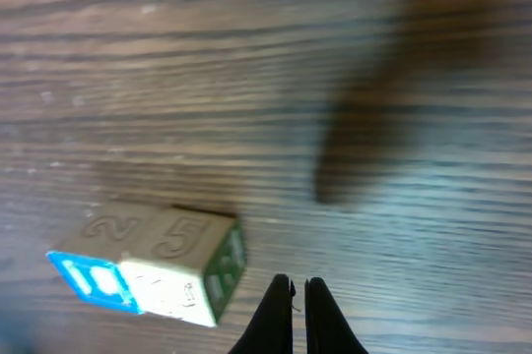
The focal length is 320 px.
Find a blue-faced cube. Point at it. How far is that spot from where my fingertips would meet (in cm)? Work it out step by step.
Where the fingertips would meet: pixel (307, 292), depth ≈ 9.5 cm
Blue-faced cube: pixel (86, 256), depth ≈ 10.9 cm
Forward = object depth − fingertip depth = 10.9 − 9.5 = 1.4 cm
Right of the fingertips ≈ -7.6 cm
Down from the fingertips ≈ -0.7 cm
Total distance = √(forward² + right² + down²) = √(1.4² + (-7.6)² + (-0.7)²) = 7.8 cm
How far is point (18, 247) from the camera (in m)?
0.185
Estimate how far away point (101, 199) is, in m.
0.139
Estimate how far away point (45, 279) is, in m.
0.202
